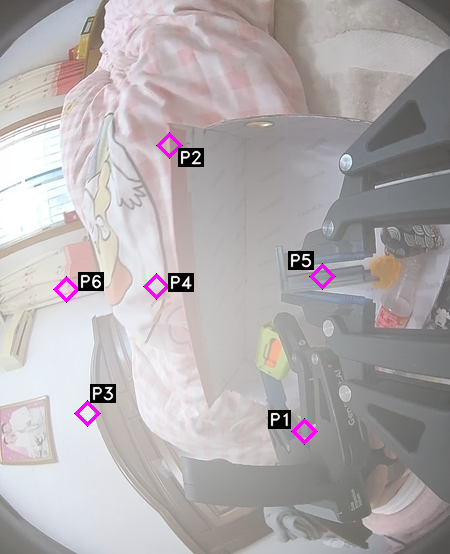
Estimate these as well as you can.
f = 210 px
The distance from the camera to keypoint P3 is 0.94 metres.
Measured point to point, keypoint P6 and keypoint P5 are 2.70 metres apart.
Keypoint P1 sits 0.11 metres from the camera.
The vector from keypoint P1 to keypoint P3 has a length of 1.54 metres.
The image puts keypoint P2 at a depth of 0.09 metres.
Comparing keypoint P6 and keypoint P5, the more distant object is keypoint P6.
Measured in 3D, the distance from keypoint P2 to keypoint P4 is 0.16 metres.
